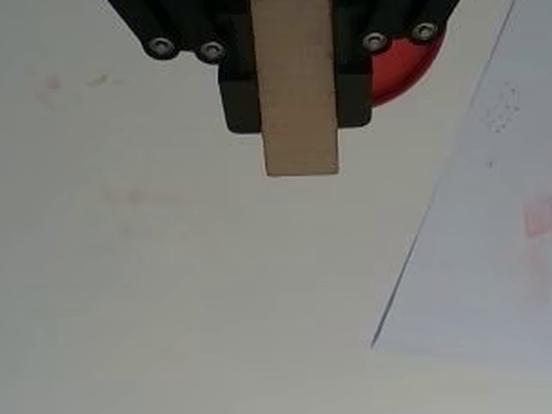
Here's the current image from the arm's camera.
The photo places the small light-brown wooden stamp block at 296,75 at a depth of 6 inches.
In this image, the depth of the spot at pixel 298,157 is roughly 7 inches.
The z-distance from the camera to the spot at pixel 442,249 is 12 inches.
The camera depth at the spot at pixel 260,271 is 12 inches.
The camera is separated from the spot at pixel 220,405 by 14 inches.
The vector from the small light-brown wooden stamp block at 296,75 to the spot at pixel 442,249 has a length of 6 inches.
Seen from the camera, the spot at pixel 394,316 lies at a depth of 13 inches.
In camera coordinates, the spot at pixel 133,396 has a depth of 14 inches.
